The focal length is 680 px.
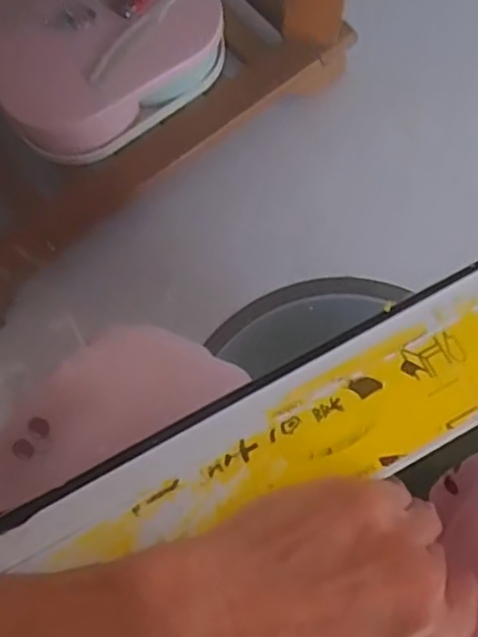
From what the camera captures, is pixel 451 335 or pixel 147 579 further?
pixel 451 335

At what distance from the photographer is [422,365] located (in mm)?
256

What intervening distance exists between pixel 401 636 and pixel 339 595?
0.023 meters

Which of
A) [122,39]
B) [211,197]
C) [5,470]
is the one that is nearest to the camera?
[5,470]

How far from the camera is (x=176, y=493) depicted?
24.6 centimetres

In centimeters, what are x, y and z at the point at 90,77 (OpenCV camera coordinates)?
(-15.0, -24.4, 68.7)

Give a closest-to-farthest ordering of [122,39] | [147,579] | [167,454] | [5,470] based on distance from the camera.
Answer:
1. [147,579]
2. [167,454]
3. [5,470]
4. [122,39]

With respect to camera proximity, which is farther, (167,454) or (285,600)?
(167,454)

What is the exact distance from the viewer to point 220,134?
2.706ft

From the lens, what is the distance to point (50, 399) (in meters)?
0.305

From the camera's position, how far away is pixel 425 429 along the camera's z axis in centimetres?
25.0

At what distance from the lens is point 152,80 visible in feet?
2.240

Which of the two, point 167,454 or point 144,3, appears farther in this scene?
point 144,3

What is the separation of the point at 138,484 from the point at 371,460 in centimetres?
8.4

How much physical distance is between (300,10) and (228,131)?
183 millimetres

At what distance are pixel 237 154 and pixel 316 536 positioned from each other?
0.681 meters

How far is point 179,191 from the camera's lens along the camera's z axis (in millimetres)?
821

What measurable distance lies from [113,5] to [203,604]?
0.659m

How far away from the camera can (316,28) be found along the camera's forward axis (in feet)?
2.356

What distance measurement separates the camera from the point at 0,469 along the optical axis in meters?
0.320

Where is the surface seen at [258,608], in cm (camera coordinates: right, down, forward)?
(0.6, 8.6, 20.5)

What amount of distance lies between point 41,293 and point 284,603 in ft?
1.973

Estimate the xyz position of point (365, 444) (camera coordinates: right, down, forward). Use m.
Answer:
(0.046, 0.046, 0.249)
